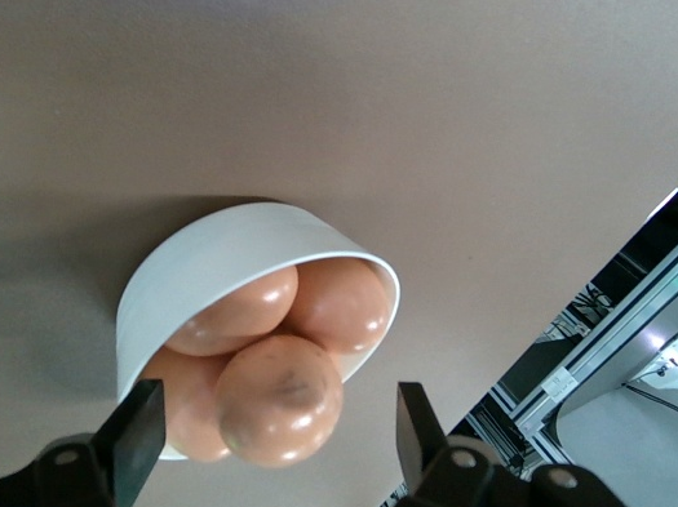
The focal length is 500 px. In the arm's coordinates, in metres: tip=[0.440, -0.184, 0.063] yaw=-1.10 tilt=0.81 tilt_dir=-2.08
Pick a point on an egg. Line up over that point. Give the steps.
Egg: at (280, 387)
Where the gripper would land: (278, 390)
Error right in the picture ~ 0.002 m
Error up in the picture ~ 0.000 m
Picture right, in the arm's axes = (cos(yaw), sin(yaw)) = (cos(-1.10), sin(-1.10)) = (0.454, -0.891)
Picture up, in the arm's axes = (-sin(yaw), cos(yaw)) = (0.891, 0.454)
Move = error right * picture right + error up * picture up = 0.002 * (0.454, -0.891) + 0.000 * (0.891, 0.454) = (0.001, -0.002) m
New position = tip + move = (0.440, -0.184) + (0.001, -0.002) = (0.441, -0.186) m
Length of the move = sqrt(0.001**2 + (-0.002)**2) = 0.002 m
Lined up before moving (within 0.02 m)? 0.002 < 0.02, so yes
